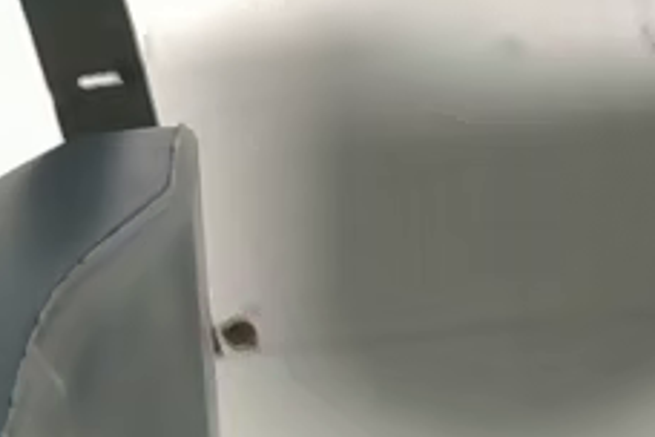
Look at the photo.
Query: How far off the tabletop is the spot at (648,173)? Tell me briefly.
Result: Its height is 0.000 m.
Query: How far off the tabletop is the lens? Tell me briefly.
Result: It's 0.198 m up.
